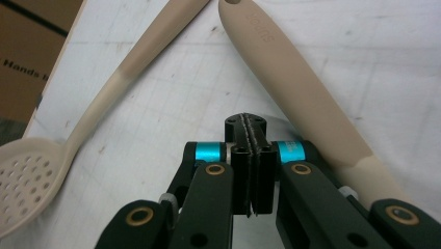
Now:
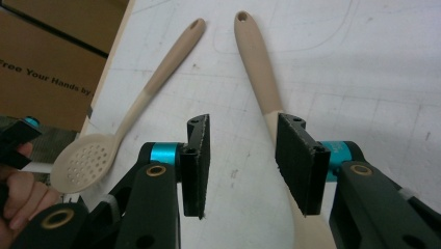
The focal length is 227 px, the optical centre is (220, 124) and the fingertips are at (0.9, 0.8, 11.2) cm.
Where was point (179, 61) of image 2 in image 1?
[183, 24]
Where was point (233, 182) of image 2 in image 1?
out of view
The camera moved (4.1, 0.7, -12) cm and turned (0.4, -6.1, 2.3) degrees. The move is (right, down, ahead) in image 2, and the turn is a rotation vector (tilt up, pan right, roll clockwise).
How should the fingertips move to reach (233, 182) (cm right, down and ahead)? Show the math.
Match in image 1: out of view, so can't triangulate
Estimated depth ≈ 19.1 cm
Right of the camera = (x - centre x) · depth / focal length = (233 - 220) · 19.1 / 227 = 1.1 cm
Down from the camera = (y - centre y) · depth / focal length = (182 - 124) · 19.1 / 227 = 4.9 cm
From the fingertips = (right, down, depth) - fingertips = (1.1, 4.9, 19.1) - (0.9, 0.8, 11.2) = (0.2, 4.1, 7.9) cm
Is that point where the fingertips would close? no
